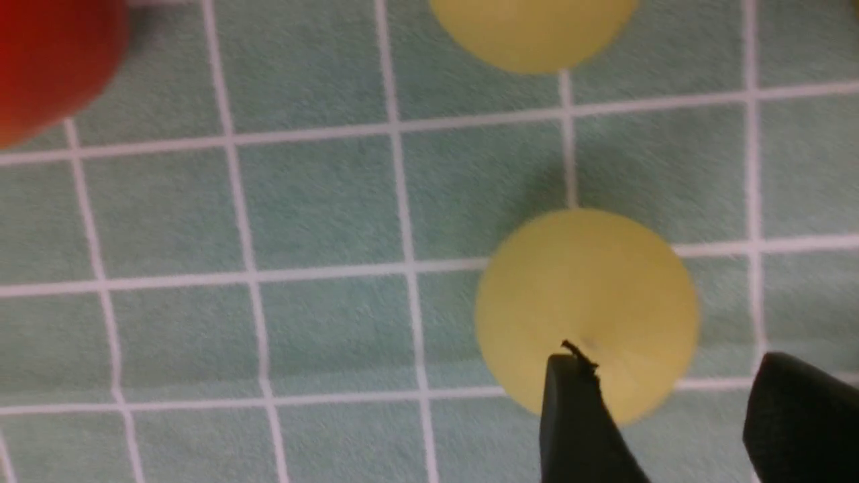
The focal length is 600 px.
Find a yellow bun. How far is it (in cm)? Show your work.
Location: (586, 282)
Endpoints: (477, 301), (698, 328)
Size in the image = √((698 − 477)² + (328 − 301)²) = 223 px
Actual size ≈ 5.2 cm
Distance = focal length × actual size ÷ size in the image = 600 × 5.2 ÷ 223 = 14.0 cm
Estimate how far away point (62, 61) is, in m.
0.133
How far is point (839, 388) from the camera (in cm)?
9.9
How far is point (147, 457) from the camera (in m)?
0.192
